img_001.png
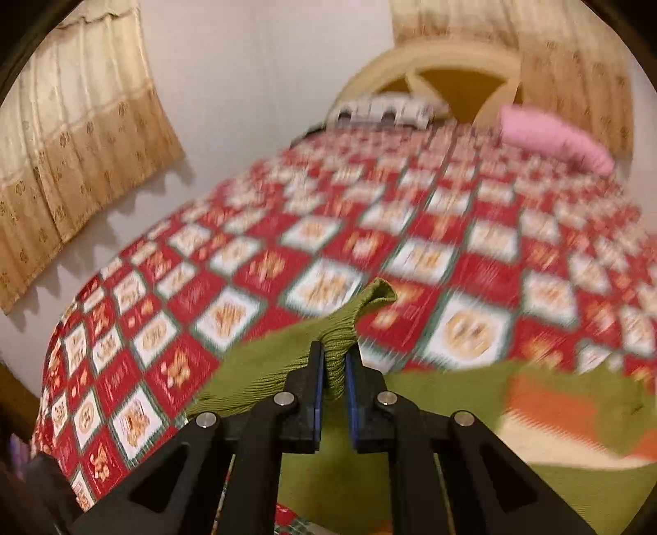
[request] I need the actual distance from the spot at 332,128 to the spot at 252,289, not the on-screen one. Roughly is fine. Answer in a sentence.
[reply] Measured in 3D, the distance from the spot at 332,128 to the spot at 252,289 is 125 centimeters.
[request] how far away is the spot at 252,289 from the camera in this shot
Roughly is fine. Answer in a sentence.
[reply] The camera sees the spot at 252,289 at a depth of 33 centimeters.
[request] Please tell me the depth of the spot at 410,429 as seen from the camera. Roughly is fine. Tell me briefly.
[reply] The spot at 410,429 sits 6 centimeters from the camera.
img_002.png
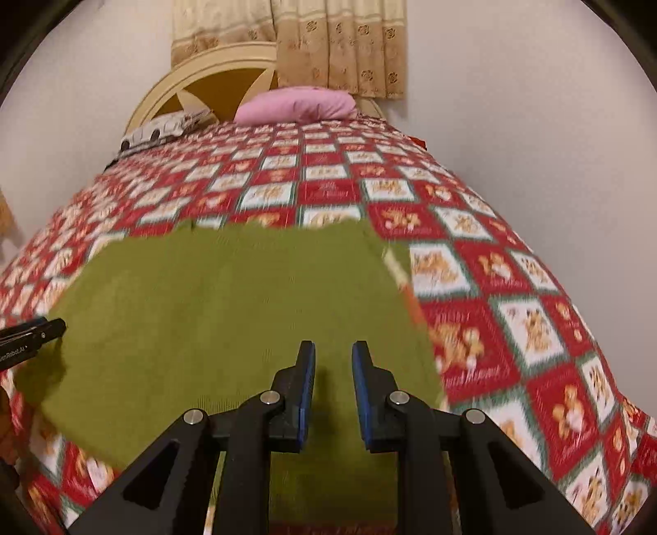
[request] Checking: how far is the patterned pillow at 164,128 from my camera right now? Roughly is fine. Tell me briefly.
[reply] The patterned pillow at 164,128 sits 94 centimeters from the camera.
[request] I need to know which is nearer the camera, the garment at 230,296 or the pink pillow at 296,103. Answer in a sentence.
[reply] From the camera's viewpoint, the closer of the garment at 230,296 and the pink pillow at 296,103 is the garment.
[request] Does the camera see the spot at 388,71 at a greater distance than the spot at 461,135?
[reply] Nope
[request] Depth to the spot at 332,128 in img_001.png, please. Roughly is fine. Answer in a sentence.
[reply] The estimated depth of the spot at 332,128 in img_001.png from the camera is 123 centimeters.
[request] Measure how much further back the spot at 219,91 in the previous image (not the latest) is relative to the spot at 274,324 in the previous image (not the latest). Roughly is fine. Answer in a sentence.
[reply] The additional distance from the camera to the spot at 219,91 in the previous image (not the latest), beyond the spot at 274,324 in the previous image (not the latest), is 94 centimeters.
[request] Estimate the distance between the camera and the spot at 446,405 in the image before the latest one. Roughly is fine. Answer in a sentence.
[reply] From the lens, the spot at 446,405 in the image before the latest one is about 17 centimeters away.
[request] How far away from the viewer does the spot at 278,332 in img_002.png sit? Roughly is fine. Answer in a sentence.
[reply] Seen from the camera, the spot at 278,332 in img_002.png lies at a depth of 17 centimeters.
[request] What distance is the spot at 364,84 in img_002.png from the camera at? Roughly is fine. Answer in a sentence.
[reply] Measured from the camera, the spot at 364,84 in img_002.png is 116 centimeters away.
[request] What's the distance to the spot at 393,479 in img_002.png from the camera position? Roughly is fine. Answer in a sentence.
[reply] Seen from the camera, the spot at 393,479 in img_002.png lies at a depth of 9 centimeters.
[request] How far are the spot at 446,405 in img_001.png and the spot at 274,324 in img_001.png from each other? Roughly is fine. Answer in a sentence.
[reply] The distance from the spot at 446,405 in img_001.png to the spot at 274,324 in img_001.png is 20 centimeters.
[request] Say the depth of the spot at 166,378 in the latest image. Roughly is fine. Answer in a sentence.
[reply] The distance from the camera to the spot at 166,378 in the latest image is 13 centimeters.
